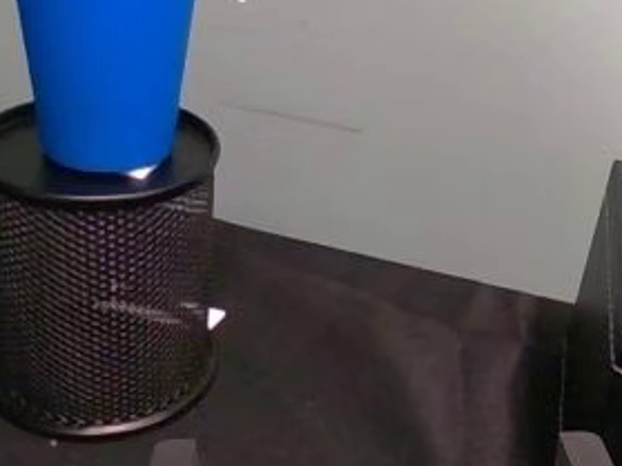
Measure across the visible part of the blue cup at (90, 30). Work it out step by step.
Real size ≈ 5.0 cm
Opposite edges: (22, 27), (189, 35)
Size in pixels = sqrt((189 - 22)^2 + (35 - 27)^2) = 167 px
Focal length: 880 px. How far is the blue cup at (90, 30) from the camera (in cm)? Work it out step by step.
Depth = focal length * real size / size in pixels = 880 * 5.0 / 167 = 26.3 cm
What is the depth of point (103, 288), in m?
0.28
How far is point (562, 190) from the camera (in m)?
0.68
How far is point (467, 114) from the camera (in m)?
0.68
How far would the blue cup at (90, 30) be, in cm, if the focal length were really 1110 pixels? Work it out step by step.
Depth = focal length * real size / size in pixels = 1110 * 5.0 / 167 = 33.2 cm
